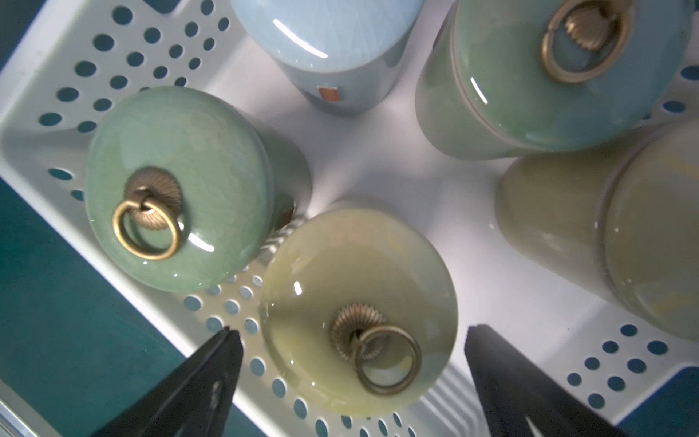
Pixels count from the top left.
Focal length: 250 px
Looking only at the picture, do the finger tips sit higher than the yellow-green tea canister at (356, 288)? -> No.
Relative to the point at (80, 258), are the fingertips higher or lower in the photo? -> In the photo, the fingertips appear lower than the point at (80, 258).
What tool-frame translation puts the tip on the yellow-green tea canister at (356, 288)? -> That's 0.2 centimetres right, 2.3 centimetres up and 0.6 centimetres forward.
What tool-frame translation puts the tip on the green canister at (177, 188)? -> That's 6.2 centimetres left, 5.5 centimetres up and 1.9 centimetres forward.
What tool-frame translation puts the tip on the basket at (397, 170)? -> That's 3.3 centimetres right, 3.2 centimetres up and 10.7 centimetres forward.
